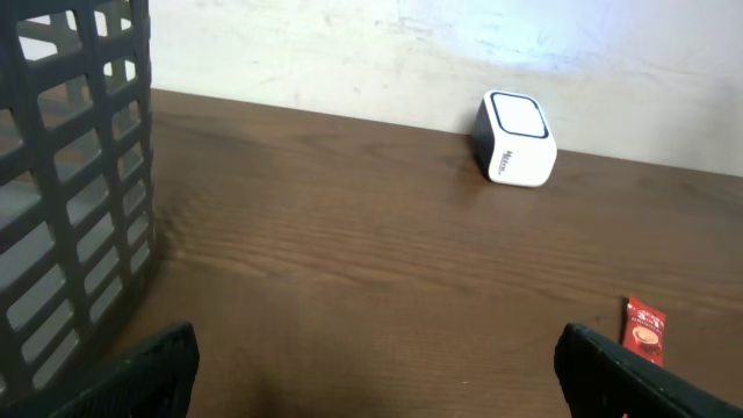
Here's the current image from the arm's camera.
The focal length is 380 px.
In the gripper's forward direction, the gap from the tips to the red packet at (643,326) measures 18 centimeters.
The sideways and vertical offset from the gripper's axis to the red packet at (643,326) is 24 centimeters right and 17 centimeters down.
